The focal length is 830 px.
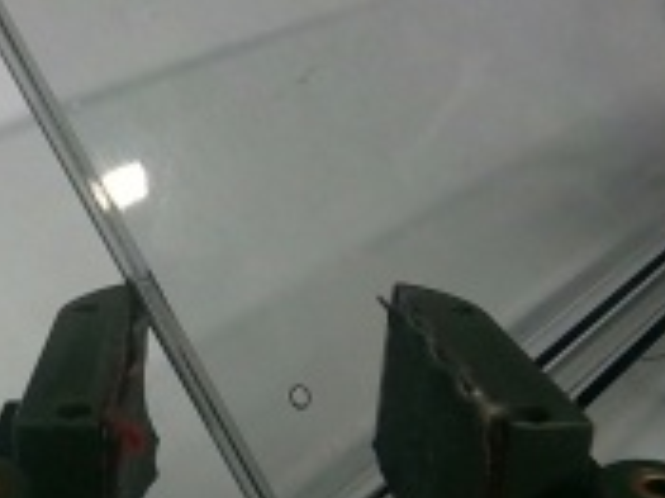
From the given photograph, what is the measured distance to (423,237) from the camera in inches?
4.98

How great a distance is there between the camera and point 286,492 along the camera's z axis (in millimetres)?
98

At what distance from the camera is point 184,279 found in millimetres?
97

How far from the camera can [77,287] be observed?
0.602ft

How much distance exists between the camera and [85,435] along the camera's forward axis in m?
0.066

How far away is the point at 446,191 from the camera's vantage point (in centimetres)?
13.5

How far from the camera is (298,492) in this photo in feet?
0.324

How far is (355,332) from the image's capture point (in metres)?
0.109

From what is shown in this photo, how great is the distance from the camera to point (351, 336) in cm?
10.8
